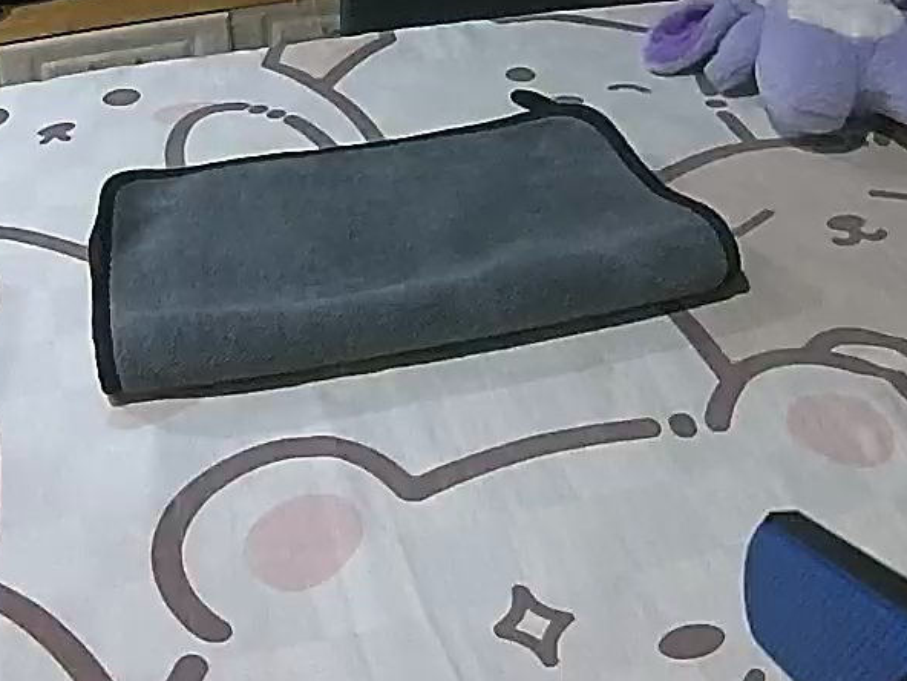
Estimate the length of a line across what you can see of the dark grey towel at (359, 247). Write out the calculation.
Real size: about 30.0 cm
Endpoints: (93, 300), (666, 188)
Size in the image = sqrt((666 - 93)^2 + (300 - 188)^2) = 584 px
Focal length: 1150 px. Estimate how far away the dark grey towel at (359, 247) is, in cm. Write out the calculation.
Depth = focal length * real size / size in the image = 1150 * 30.0 / 584 = 59.1 cm
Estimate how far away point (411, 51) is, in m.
0.782
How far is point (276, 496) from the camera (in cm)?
44.1
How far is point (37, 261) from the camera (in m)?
0.585
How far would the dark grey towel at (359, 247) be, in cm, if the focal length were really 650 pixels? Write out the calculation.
Depth = focal length * real size / size in the image = 650 * 30.0 / 584 = 33.4 cm
